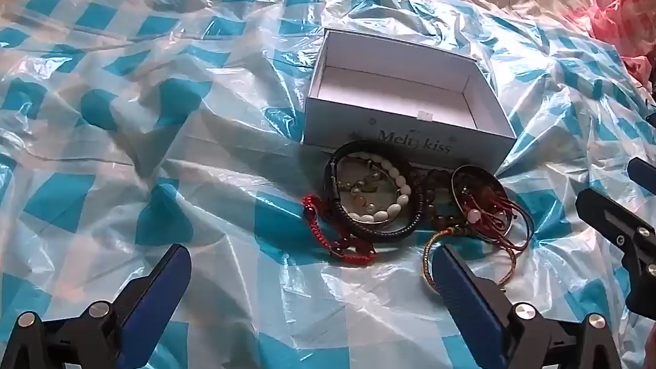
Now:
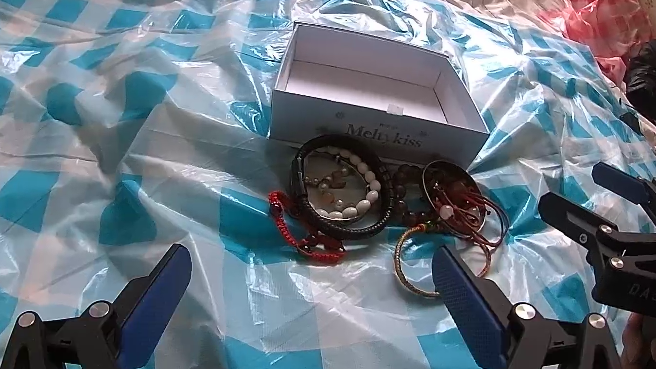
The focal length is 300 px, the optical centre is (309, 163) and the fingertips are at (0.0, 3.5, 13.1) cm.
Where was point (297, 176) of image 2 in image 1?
[330, 181]
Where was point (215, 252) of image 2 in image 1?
[251, 253]
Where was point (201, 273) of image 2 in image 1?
[238, 273]
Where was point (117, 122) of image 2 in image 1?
[153, 128]
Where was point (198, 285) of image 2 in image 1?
[234, 284]
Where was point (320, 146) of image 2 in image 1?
[352, 151]
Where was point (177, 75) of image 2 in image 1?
[211, 82]
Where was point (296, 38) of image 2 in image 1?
[327, 44]
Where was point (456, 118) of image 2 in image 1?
[484, 123]
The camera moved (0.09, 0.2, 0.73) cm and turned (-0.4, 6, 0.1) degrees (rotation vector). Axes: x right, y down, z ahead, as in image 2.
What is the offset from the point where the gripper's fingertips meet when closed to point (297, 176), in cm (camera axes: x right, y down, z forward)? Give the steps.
Same point in image 1: (330, 181)
Lens distortion: small
With the camera's turn undone = (330, 181) rotated by (0.4, -6, -0.1) degrees = (299, 179)
Shift in y = 179 - 176 = 3 px, too small to triangulate
Depth by eye ≈ 20.5 cm
Right of the camera = (x - centre x) · depth / focal length = (297 - 309) · 20.5 / 300 = -0.8 cm
Down from the camera = (y - centre y) · depth / focal length = (176 - 163) · 20.5 / 300 = 0.9 cm
Offset = (right, down, depth) - fingertips = (-0.8, 0.9, 20.5) - (0.0, 3.5, 13.1) = (-0.8, -2.6, 7.4) cm
If I closed now, would that point be between the fingertips? no
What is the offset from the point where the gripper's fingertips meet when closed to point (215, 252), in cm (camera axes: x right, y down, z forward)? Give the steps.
Same point in image 1: (251, 253)
Lens distortion: small
With the camera's turn undone = (251, 253) rotated by (0.4, -6, -0.1) degrees = (218, 253)
Shift in x = 218 - 215 = 3 px, too small to triangulate
Depth by eye ≈ 16.3 cm
Right of the camera ≈ -5.4 cm
Down from the camera ≈ 5.2 cm
Offset = (right, down, depth) - fingertips = (-5.4, 5.2, 16.3) - (0.0, 3.5, 13.1) = (-5.4, 1.7, 3.2) cm
If I closed now, would that point be between the fingertips? no
